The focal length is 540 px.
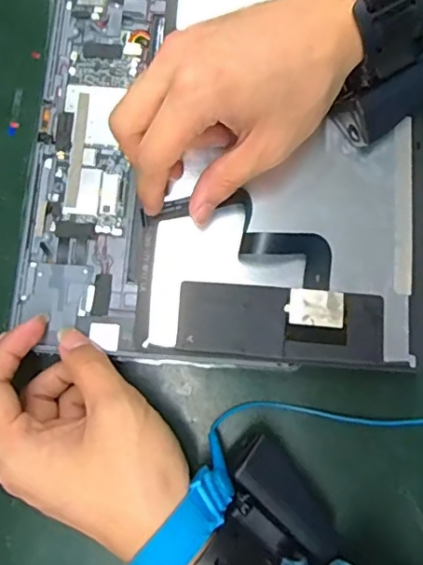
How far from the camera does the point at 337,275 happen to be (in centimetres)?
31.4

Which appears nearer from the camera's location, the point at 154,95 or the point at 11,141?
the point at 154,95

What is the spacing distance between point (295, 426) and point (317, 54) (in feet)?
0.71

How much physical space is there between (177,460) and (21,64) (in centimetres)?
28.2

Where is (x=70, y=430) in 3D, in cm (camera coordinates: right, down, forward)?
(-7.0, 7.3, 27.3)

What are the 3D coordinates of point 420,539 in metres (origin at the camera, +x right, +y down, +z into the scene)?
(0.122, 0.149, 0.327)

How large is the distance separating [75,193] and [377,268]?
18.6 centimetres

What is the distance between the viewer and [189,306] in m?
0.31

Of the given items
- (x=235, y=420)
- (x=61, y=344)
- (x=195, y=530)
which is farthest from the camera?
(x=235, y=420)

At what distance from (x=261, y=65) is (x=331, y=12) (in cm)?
4.6

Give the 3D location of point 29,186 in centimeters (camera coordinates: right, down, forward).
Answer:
(-11.1, -5.9, 32.6)

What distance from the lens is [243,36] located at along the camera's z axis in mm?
253

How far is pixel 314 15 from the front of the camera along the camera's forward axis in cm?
26.1

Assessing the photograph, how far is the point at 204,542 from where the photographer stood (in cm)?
25.7

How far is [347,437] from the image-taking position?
341 mm

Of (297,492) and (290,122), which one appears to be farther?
(297,492)

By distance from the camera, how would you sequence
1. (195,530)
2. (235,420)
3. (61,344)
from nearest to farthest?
1. (195,530)
2. (61,344)
3. (235,420)

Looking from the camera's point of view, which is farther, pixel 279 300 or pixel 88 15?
pixel 88 15

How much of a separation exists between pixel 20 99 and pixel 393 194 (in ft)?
0.83

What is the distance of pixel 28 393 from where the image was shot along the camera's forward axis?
0.32 meters

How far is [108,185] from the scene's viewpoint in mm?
330

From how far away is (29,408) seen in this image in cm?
31.1

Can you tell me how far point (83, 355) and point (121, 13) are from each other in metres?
0.22
